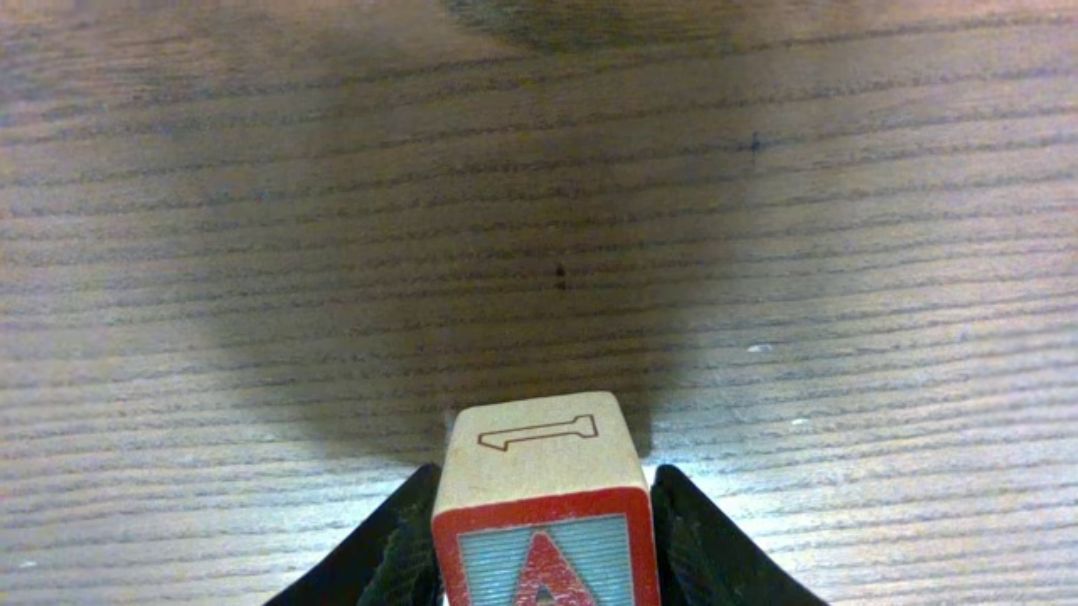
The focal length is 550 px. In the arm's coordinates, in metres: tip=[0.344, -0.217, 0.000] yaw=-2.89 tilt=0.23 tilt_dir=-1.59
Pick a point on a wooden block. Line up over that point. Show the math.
Wooden block: at (538, 446)
Spot straight below the gripper: (538, 497)
Offset right in the picture ≈ 0.000 m
Offset up in the picture ≈ 0.015 m
Picture right, in the arm's axes = (cos(yaw), sin(yaw)) = (cos(-2.89), sin(-2.89)) = (-0.969, -0.249)
Picture up, in the arm's axes = (-sin(yaw), cos(yaw)) = (0.249, -0.969)
Move = offset right * picture right + offset up * picture up = 0.000 * (-0.969, -0.249) + 0.015 * (0.249, -0.969) = (0.004, -0.015) m
Goal = tip + move = (0.344, -0.217) + (0.004, -0.015) = (0.348, -0.232) m
Distance to move = sqrt(0.004^2 + (-0.015)^2) = 0.016 m
Lined up to begin with (within 0.02 m)? 0.016 < 0.02, so yes
